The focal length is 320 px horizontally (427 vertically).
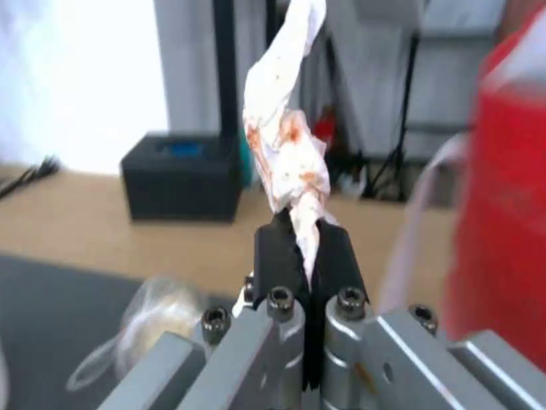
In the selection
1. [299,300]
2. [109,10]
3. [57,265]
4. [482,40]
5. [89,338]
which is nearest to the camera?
[299,300]

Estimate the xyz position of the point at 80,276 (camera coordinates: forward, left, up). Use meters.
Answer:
(0.487, 0.291, -0.081)

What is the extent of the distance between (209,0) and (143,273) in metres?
0.52

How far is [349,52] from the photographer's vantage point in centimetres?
274.2

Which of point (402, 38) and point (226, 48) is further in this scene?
point (402, 38)

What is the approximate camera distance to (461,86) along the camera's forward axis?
8.295ft

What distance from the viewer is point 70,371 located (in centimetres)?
36.7

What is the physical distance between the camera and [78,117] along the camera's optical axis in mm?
753

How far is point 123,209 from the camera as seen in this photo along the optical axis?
2.087ft

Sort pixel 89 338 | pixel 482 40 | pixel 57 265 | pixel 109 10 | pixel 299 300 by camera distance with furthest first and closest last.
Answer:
pixel 482 40
pixel 109 10
pixel 57 265
pixel 89 338
pixel 299 300

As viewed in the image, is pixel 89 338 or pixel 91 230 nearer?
pixel 89 338

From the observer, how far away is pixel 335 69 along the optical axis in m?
2.69

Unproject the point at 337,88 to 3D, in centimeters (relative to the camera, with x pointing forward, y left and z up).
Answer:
(277.6, -54.4, 73.5)

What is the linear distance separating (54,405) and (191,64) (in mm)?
574

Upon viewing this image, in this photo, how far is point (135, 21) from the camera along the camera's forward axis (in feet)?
2.09

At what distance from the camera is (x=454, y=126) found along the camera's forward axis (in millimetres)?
2639

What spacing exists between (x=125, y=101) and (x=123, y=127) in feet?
0.16

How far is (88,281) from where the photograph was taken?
0.48m

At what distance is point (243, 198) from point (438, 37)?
2354 mm

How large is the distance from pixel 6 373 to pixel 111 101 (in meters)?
0.48

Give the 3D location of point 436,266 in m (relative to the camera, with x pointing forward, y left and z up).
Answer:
(0.492, -0.244, -0.069)

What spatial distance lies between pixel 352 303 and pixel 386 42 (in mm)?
2868

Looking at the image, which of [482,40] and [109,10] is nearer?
[109,10]
